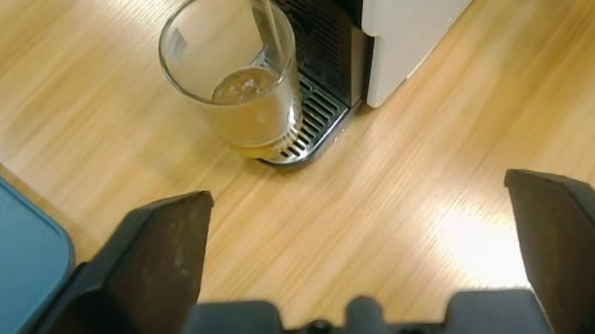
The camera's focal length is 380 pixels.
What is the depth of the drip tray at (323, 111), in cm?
30.3
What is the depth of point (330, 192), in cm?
30.3
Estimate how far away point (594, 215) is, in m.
0.084
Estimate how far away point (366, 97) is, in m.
0.300
